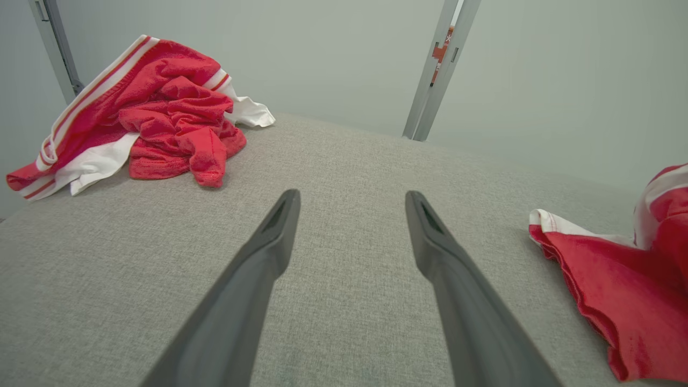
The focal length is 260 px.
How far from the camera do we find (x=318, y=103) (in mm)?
762

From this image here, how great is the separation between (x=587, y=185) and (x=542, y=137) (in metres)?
0.40

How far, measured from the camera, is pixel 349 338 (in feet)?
0.58

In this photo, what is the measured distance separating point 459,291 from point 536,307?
0.21m

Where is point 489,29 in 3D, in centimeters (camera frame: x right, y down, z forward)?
(35.8, -37.8, 62.9)

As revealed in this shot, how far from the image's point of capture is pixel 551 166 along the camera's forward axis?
2.676ft

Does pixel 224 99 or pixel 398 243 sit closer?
pixel 398 243

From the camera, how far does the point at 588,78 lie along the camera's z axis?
26.33 inches

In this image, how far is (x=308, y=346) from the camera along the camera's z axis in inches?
6.62

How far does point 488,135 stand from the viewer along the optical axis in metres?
0.78

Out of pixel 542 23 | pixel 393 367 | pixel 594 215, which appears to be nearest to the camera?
pixel 393 367

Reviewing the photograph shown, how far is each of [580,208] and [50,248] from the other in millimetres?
577

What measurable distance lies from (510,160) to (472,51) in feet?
1.19

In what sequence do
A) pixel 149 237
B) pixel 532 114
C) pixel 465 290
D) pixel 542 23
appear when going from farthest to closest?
pixel 532 114
pixel 542 23
pixel 149 237
pixel 465 290

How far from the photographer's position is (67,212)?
221mm

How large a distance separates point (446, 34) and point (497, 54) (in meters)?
0.14

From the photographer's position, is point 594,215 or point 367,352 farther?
point 594,215

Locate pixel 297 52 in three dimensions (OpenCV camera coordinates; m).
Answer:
(-0.120, -0.347, 0.688)

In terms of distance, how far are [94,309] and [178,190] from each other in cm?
12.0

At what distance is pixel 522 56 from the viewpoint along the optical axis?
2.151 feet

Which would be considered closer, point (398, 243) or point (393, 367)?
point (393, 367)

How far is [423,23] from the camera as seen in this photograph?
634mm

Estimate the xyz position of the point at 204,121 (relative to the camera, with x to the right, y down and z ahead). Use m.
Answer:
(-0.152, -0.069, 0.287)
